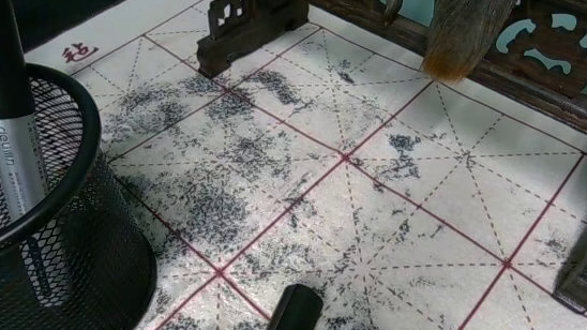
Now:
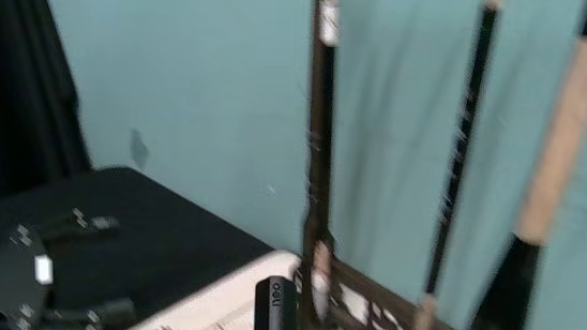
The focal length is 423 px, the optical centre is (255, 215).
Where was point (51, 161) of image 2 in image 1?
out of view
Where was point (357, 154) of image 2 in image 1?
out of view
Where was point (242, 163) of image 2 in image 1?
out of view
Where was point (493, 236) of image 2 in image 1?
out of view
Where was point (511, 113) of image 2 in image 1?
out of view
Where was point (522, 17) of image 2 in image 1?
out of view
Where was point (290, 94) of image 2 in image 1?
out of view
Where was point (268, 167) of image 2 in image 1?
out of view
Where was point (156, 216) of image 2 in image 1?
out of view
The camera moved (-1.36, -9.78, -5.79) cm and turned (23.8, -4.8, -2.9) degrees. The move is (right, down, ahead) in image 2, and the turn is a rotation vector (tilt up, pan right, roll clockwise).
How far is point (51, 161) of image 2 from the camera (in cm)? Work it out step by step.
In image 1: out of view, so can't triangulate
Depth ≈ 85.4 cm
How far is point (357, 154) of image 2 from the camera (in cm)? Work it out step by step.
In image 1: out of view, so can't triangulate
Depth ≈ 38.7 cm
